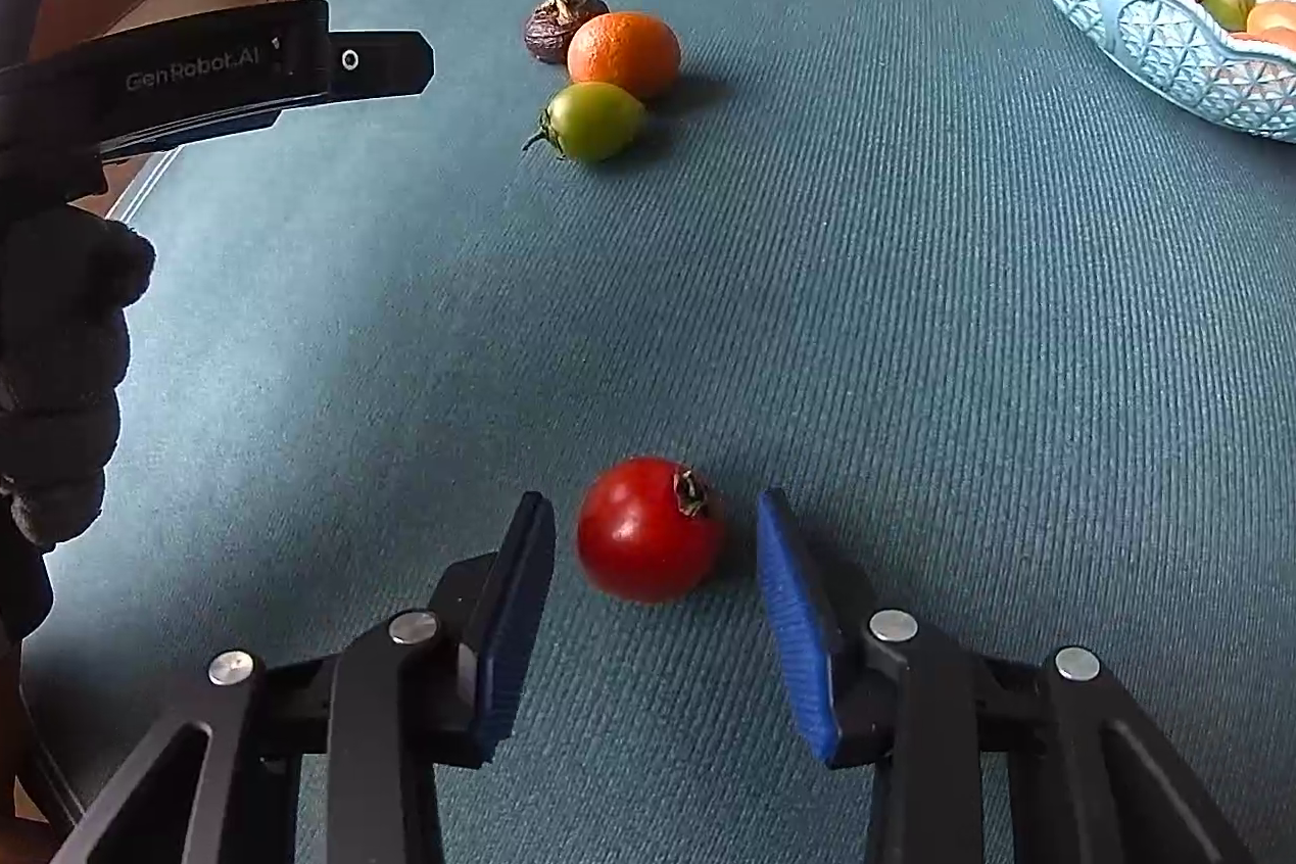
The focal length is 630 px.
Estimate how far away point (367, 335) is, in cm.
19.0
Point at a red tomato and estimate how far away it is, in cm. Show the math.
Location: (652, 529)
Endpoints: (576, 530), (725, 530)
Size in pixels = 725 - 576 = 149 px
Actual size ≈ 2.8 cm
Distance from the camera = focal length × actual size / size in pixels = 630 × 2.8 / 149 = 11.8 cm
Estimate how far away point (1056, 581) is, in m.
0.101
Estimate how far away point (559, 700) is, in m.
0.116
